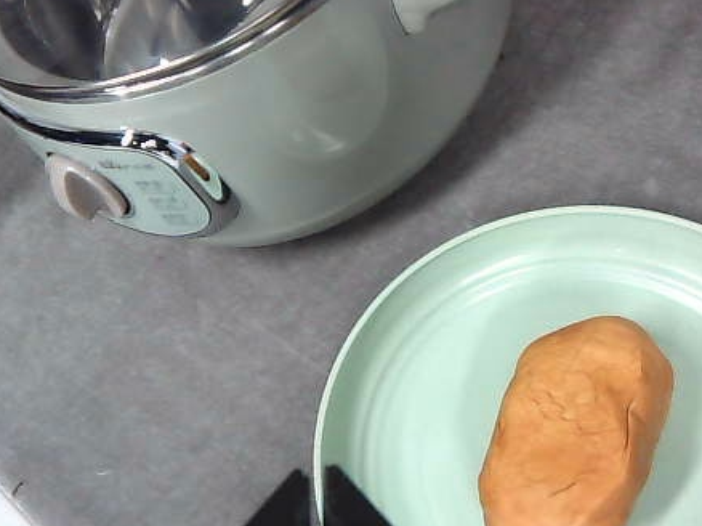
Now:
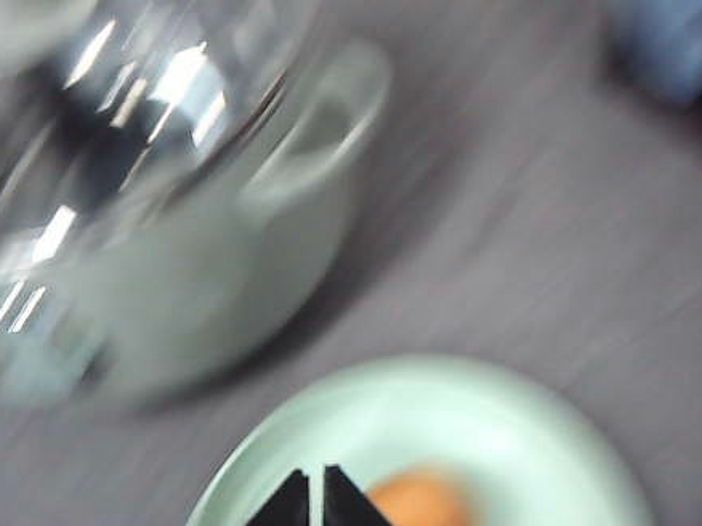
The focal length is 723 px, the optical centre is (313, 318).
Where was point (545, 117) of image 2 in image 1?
out of view
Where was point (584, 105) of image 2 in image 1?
out of view
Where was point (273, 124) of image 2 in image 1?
out of view
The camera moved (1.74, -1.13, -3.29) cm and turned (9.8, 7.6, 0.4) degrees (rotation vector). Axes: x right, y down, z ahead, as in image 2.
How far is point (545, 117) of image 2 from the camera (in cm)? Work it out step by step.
Match in image 1: out of view, so can't triangulate
Depth ≈ 44.0 cm
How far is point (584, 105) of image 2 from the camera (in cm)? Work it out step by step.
Match in image 1: out of view, so can't triangulate
Depth ≈ 43.8 cm
